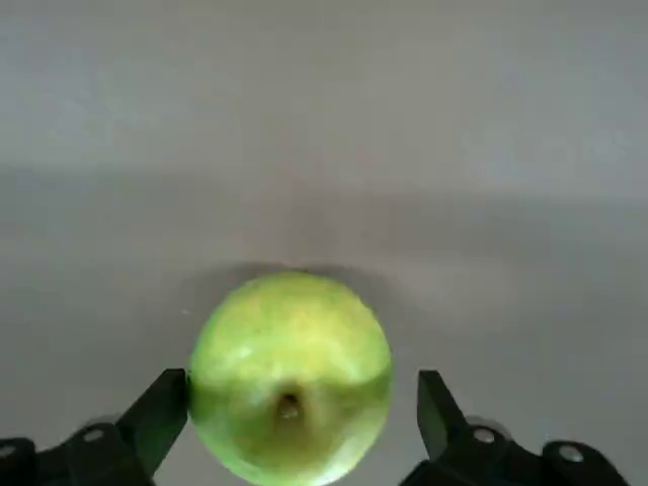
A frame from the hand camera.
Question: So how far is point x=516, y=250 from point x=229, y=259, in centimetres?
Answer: 13.7 centimetres

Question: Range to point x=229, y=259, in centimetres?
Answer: 18.3 centimetres

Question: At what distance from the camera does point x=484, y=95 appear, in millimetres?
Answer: 174 millimetres

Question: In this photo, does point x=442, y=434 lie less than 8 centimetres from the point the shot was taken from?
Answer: No

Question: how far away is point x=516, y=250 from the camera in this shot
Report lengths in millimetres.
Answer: 189 millimetres

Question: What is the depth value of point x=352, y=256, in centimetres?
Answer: 18.5 centimetres

